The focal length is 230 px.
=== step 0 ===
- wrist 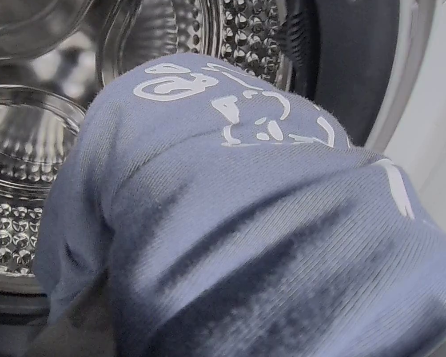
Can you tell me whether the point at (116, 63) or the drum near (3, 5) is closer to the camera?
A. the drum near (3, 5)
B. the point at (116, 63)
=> A
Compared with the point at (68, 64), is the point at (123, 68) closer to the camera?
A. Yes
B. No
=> B
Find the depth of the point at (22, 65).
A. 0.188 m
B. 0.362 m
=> A
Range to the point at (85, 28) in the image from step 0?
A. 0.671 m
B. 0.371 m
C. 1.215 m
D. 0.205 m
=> D
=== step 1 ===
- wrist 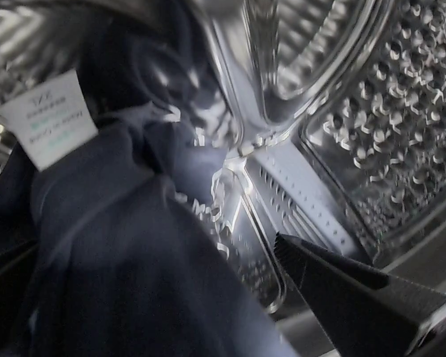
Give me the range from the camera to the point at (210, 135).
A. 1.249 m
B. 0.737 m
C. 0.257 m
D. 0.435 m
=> C
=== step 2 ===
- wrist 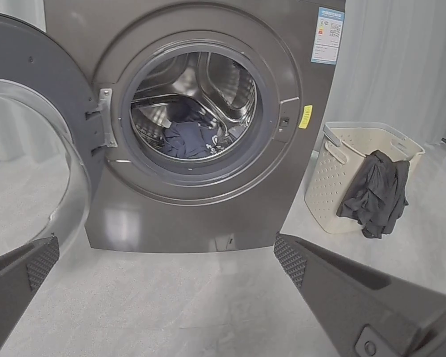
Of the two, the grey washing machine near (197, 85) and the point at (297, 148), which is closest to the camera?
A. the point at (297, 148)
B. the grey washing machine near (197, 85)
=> A
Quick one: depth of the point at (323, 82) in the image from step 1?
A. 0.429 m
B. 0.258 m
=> B
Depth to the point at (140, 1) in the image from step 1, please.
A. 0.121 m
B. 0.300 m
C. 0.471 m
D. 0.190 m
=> A
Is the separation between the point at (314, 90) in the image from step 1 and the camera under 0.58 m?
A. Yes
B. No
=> A
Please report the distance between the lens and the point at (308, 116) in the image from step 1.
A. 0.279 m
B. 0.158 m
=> A
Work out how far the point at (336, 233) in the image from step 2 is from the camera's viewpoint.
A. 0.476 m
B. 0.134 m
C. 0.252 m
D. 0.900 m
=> D
